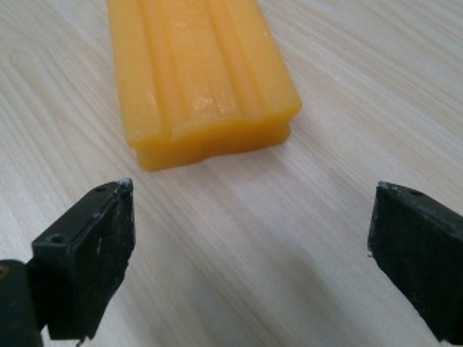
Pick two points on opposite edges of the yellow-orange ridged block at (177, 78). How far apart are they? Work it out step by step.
Physical span ≈ 7.0 cm
Opposite edges: (119, 86), (284, 65)
Span in the image = sqrt((284 - 119)^2 + (86 - 65)^2) = 166 px
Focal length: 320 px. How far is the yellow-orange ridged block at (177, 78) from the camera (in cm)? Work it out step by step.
Depth = focal length * physical span / span in the image = 320 * 7.0 / 166 = 13.5 cm
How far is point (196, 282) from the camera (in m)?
0.127
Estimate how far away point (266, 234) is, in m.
0.135
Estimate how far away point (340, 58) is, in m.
0.173
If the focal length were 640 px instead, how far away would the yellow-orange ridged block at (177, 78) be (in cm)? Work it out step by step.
Depth = focal length * physical span / span in the image = 640 * 7.0 / 166 = 27.0 cm
